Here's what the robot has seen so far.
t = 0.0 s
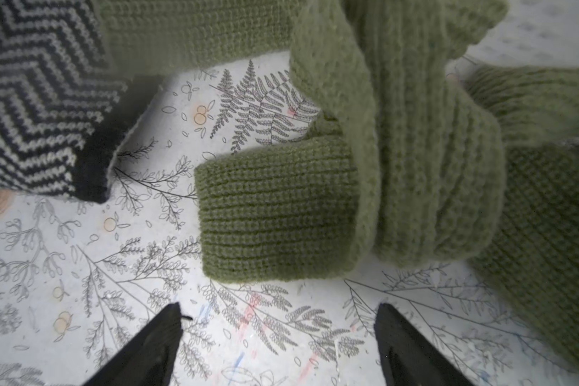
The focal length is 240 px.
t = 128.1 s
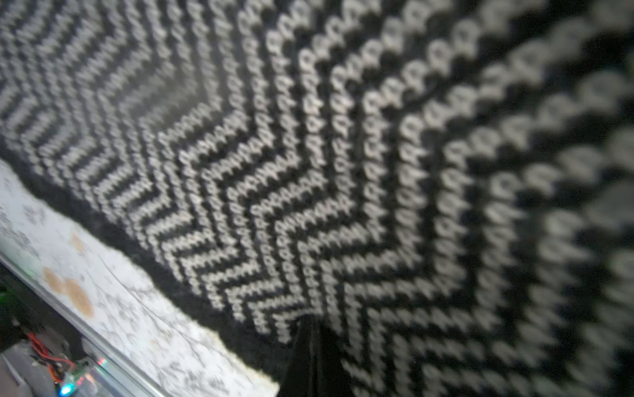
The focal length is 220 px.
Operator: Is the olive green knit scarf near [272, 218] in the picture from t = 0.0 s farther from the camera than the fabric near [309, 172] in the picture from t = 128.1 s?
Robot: Yes.
